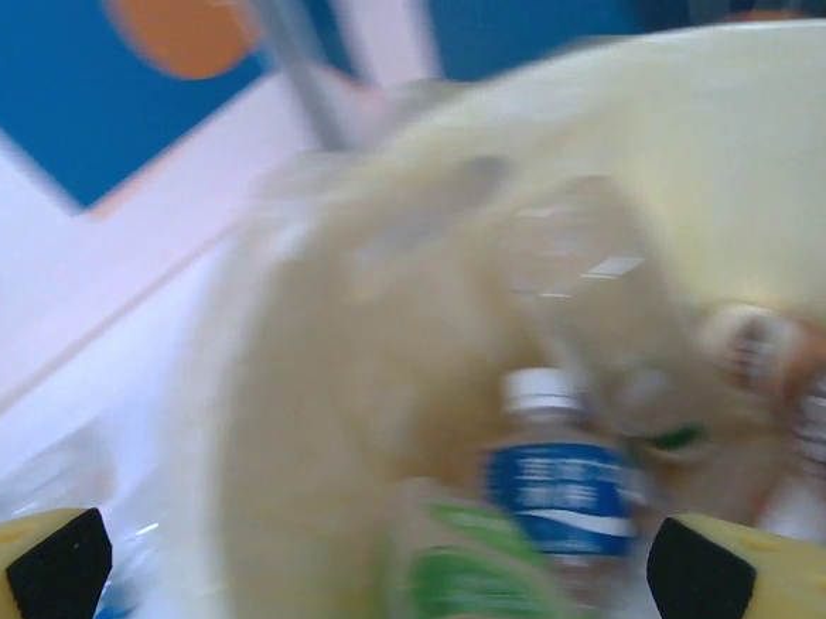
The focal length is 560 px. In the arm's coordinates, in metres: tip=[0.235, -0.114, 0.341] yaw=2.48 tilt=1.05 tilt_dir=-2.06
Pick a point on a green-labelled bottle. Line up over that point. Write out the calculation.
Green-labelled bottle: at (487, 601)
Going straight down, the gripper lands at: (455, 597)
Offset right in the picture: about 0.009 m
Offset up in the picture: about 0.000 m
Picture right, in the arm's axes = (cos(yaw), sin(yaw)) = (cos(2.48), sin(2.48)) = (-0.789, 0.614)
Picture up, in the arm's axes = (-sin(yaw), cos(yaw)) = (-0.614, -0.789)
Move = offset right * picture right + offset up * picture up = 0.009 * (-0.789, 0.614) + 0.000 * (-0.614, -0.789) = (-0.007, 0.006) m
Goal = tip + move = (0.235, -0.114) + (-0.007, 0.006) = (0.228, -0.108) m
Distance to move = sqrt((-0.007)^2 + 0.006^2) = 0.009 m
Lined up before the move (within 0.02 m)? 0.009 < 0.02, so yes
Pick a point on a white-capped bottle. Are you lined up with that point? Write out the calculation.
White-capped bottle: at (556, 488)
Going straight down, the gripper lands at: (455, 597)
Offset right in the picture: about 0.035 m
Offset up in the picture: about 0.053 m
Picture right, in the arm's axes = (cos(yaw), sin(yaw)) = (cos(2.48), sin(2.48)) = (-0.789, 0.614)
Picture up, in the arm's axes = (-sin(yaw), cos(yaw)) = (-0.614, -0.789)
Move = offset right * picture right + offset up * picture up = 0.035 * (-0.789, 0.614) + 0.053 * (-0.614, -0.789) = (-0.060, -0.020) m
Goal = tip + move = (0.235, -0.114) + (-0.060, -0.020) = (0.175, -0.134) m
Distance to move = sqrt((-0.060)^2 + (-0.020)^2) = 0.063 m
Lined up (within 0.02 m)? 0.063 >= 0.02, so no
